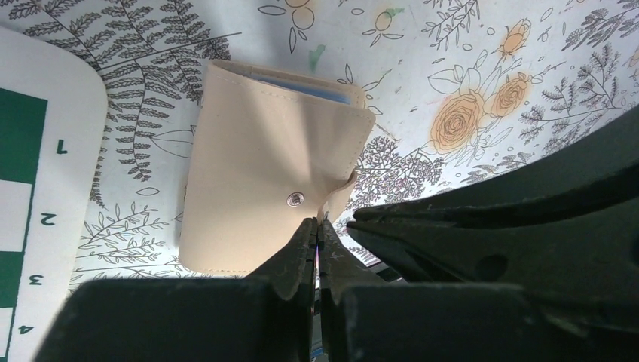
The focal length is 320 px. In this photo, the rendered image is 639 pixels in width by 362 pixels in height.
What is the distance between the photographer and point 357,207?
0.701 ft

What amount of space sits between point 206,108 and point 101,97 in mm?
38

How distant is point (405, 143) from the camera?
0.198 meters

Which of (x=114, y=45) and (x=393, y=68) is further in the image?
(x=393, y=68)

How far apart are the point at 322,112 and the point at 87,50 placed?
0.088 metres

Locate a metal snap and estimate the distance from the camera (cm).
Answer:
(295,198), 14.7 cm

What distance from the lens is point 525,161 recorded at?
0.261 meters

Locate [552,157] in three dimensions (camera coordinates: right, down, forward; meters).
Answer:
(0.056, -0.007, 0.077)

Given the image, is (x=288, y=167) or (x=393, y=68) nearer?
(x=288, y=167)

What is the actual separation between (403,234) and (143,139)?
11.3 cm

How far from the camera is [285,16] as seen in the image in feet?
0.432

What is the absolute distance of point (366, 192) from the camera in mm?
210

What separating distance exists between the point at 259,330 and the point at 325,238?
0.260ft

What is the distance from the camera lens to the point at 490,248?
7.5 cm

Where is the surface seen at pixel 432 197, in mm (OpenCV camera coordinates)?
(37, 4, 107)

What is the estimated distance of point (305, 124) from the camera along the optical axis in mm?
133

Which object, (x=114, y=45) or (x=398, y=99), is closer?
(x=114, y=45)

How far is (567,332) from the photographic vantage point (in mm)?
64
